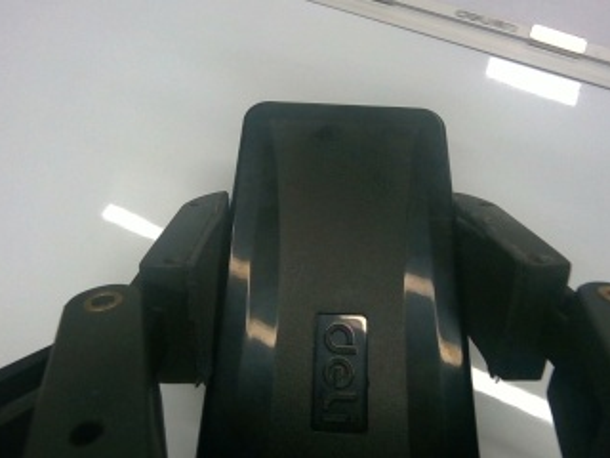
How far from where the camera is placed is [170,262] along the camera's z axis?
0.070 meters

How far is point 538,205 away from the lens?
0.126 meters

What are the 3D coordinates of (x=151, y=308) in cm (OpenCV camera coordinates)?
(-2.6, 1.4, 7.1)

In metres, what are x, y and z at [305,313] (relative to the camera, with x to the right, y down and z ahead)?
(0.000, 0.016, 0.080)

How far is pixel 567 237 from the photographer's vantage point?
0.122 meters

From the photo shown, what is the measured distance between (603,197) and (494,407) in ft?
0.247

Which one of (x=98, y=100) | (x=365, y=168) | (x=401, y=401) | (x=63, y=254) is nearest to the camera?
(x=401, y=401)

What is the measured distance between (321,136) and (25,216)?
0.093 m

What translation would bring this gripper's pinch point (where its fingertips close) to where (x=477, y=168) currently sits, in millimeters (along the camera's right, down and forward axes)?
(46, -26, 19)

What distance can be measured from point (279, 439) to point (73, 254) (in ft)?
0.272

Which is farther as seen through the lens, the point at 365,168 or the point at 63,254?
the point at 63,254

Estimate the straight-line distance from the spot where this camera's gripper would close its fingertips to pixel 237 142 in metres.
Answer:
0.052

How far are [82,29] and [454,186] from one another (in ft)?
0.482

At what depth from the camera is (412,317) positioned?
7.9cm

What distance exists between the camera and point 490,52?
0.498 feet

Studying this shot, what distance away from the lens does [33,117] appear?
0.456ft

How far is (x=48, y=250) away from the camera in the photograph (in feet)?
0.389

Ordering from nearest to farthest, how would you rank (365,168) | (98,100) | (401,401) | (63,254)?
(401,401) < (365,168) < (63,254) < (98,100)

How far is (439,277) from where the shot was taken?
8.3 centimetres

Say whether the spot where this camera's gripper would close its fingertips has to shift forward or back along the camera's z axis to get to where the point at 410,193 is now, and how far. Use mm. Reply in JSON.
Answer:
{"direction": "back", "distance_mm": 21}

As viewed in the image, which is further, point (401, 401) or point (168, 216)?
point (168, 216)

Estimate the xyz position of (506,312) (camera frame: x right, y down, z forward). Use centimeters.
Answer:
(3.6, 1.5, 7.3)

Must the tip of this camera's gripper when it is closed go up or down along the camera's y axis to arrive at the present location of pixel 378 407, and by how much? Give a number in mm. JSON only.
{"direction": "down", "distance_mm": 25}

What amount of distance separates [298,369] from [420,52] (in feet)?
0.416

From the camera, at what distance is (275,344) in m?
0.077

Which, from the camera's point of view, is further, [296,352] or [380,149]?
[380,149]

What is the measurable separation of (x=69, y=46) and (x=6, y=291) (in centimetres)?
9.3
